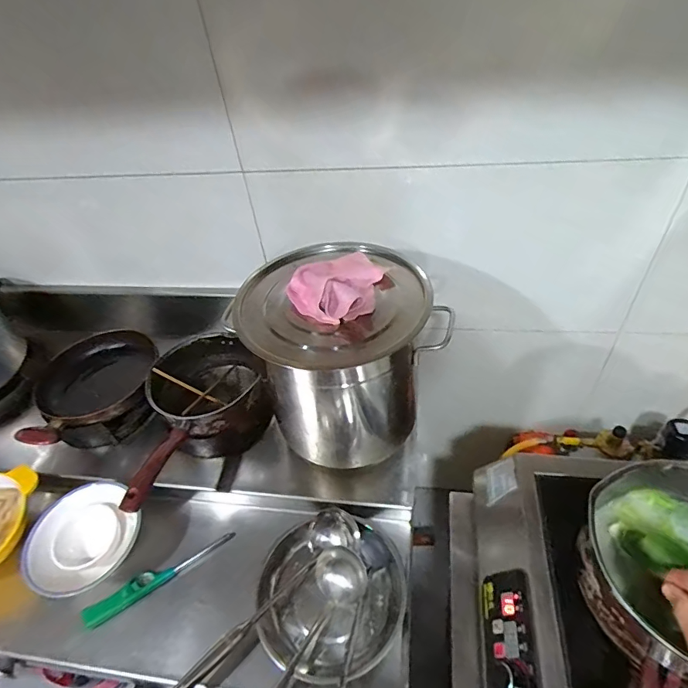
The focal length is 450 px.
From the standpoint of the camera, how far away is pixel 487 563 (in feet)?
2.227

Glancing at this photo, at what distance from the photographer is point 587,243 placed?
3.012 feet

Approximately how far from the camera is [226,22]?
71.4cm

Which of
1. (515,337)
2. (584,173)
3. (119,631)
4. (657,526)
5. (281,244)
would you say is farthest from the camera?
(515,337)

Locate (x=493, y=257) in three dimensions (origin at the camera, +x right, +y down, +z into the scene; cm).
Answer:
(34.2, -19.7, 102.1)

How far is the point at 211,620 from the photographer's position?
0.767 meters

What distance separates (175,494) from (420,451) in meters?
0.740

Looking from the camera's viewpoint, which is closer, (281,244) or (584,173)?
(584,173)

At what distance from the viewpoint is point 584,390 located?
1133mm

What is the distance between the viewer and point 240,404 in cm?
87.1

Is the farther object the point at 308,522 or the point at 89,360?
the point at 89,360

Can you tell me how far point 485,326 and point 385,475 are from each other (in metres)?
0.443

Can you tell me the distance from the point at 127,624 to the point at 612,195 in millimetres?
1163

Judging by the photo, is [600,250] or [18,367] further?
[18,367]

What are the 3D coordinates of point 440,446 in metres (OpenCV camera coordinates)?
(0.291, 0.310, 1.350)

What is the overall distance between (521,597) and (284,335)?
1.614 ft

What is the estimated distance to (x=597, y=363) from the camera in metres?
1.066

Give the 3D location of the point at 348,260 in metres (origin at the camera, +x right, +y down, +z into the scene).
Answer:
(0.007, -0.142, 0.764)

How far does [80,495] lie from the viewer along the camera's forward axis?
2.687 ft

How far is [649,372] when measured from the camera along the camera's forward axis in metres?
1.059

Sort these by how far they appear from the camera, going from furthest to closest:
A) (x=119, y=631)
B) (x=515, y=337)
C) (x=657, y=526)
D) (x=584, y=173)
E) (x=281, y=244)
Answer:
(x=515, y=337) > (x=281, y=244) > (x=584, y=173) > (x=119, y=631) > (x=657, y=526)

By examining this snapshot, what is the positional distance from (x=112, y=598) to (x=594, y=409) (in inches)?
45.80

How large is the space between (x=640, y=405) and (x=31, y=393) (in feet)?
4.873
